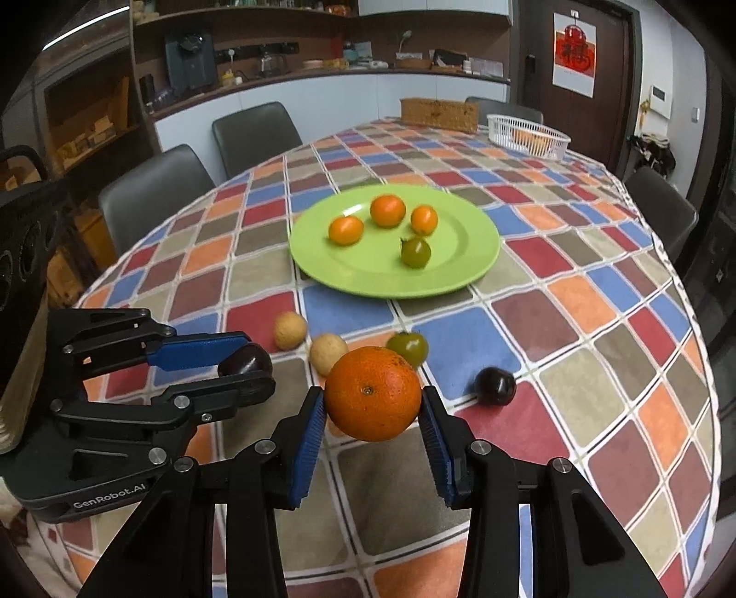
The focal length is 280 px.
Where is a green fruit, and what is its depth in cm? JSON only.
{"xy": [410, 345], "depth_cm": 18.0}
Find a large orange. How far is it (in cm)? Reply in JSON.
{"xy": [371, 387], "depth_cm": 10.0}
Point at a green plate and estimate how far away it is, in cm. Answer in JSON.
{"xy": [466, 241], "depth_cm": 27.7}
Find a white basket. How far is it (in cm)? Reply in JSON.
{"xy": [514, 134], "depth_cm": 57.9}
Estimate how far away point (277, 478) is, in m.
0.067
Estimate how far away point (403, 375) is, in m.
0.103
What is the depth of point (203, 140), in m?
0.775
